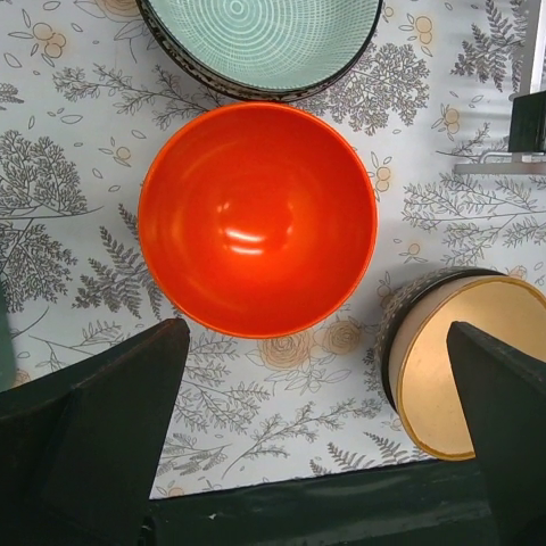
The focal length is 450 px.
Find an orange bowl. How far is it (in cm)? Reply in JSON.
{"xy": [257, 216], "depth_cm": 23.8}
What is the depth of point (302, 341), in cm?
31.7
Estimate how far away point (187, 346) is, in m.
0.153
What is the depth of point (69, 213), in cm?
26.2
